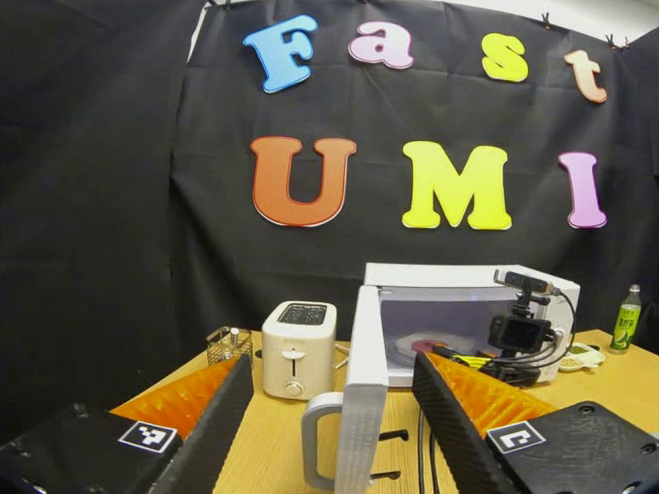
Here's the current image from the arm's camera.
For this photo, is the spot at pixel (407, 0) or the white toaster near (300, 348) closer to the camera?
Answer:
the white toaster near (300, 348)
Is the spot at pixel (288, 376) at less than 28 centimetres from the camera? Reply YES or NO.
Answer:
NO
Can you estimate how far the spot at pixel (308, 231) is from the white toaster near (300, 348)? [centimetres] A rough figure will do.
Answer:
roughly 48 centimetres
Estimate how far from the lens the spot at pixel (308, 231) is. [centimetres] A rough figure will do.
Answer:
roughly 91 centimetres
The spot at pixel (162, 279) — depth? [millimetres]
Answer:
roughly 848 millimetres
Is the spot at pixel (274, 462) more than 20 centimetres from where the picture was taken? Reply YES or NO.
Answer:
YES
